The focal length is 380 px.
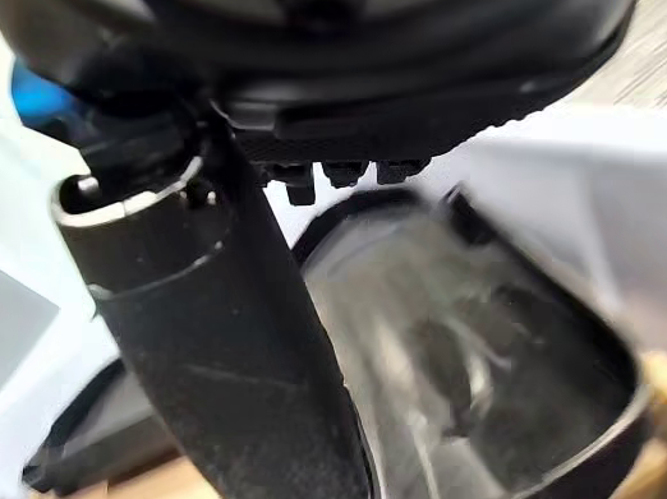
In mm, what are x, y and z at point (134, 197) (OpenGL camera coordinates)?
(-30, 8, -56)

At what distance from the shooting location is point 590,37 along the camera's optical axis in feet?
0.184

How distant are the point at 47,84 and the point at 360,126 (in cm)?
4.7

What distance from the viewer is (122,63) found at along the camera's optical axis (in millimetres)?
50

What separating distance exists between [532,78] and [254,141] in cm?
4.3

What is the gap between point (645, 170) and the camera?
0.120 m

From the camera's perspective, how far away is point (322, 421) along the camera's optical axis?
0.077 metres

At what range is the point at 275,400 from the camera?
2.81 inches

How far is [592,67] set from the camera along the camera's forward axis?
0.200 ft

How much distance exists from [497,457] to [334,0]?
145 millimetres

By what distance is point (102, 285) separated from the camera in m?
0.058

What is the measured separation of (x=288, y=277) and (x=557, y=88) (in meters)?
0.052

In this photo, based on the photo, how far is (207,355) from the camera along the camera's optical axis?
0.214 feet

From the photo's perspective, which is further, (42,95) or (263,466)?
(263,466)

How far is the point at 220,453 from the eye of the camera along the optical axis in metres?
0.075

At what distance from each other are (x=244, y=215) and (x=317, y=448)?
51mm

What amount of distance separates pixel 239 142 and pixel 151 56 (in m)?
0.018

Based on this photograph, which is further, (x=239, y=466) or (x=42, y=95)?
(x=239, y=466)

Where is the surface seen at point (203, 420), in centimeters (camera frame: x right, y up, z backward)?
(-2.5, -3.2, -7.1)

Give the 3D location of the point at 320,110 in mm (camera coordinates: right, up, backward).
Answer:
(-2, 22, -60)
